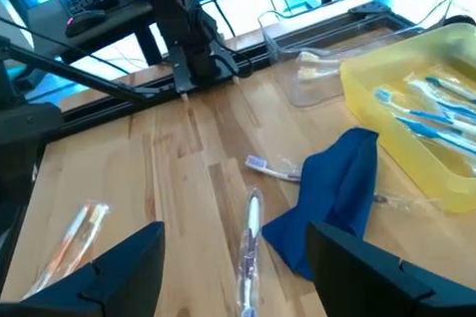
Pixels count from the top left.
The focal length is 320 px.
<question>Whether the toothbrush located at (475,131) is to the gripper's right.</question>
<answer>yes</answer>
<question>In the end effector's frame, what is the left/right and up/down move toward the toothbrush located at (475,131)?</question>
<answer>Right by 299 millimeters; down by 25 millimeters.</answer>
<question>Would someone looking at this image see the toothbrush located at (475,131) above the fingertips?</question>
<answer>Yes.</answer>
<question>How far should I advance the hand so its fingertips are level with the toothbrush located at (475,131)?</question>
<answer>Approx. 273 millimeters.</answer>
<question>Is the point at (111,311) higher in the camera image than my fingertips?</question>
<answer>No.</answer>
